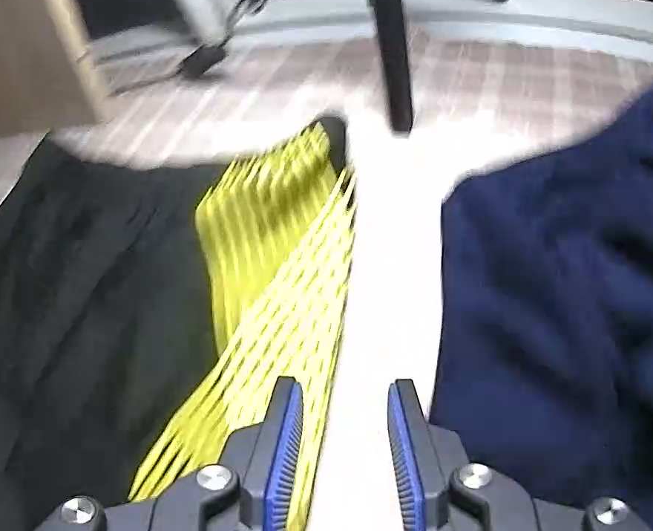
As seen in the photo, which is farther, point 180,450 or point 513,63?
point 513,63

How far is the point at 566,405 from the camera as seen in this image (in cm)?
11.8

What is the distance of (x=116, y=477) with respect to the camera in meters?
0.183

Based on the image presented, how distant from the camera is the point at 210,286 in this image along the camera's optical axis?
0.227 m

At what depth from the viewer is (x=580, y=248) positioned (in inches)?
5.44

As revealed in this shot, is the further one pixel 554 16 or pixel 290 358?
pixel 554 16

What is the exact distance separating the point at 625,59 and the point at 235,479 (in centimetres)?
32.0

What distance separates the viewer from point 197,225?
0.252 m

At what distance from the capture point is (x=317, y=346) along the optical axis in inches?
7.49

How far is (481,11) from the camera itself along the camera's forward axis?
28.8 centimetres

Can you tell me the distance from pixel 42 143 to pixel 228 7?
0.729 ft

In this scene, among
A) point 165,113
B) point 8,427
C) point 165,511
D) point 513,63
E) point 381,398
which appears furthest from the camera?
point 165,113

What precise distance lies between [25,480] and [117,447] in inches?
3.01

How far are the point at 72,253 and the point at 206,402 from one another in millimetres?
159

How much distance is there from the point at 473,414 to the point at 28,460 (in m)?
0.235

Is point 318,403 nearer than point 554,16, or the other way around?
point 318,403

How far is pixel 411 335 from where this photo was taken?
0.180 metres

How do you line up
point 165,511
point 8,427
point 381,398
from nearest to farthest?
1. point 165,511
2. point 381,398
3. point 8,427

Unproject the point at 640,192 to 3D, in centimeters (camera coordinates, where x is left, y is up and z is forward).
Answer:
(-10.3, 2.4, 12.4)

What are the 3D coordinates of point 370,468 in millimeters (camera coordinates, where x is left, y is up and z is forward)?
(-16, -74, 156)

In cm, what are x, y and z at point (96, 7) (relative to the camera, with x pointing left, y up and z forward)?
(28.3, 31.4, 44.1)

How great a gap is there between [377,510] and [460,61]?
0.265 meters

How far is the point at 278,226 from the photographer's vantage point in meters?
0.234
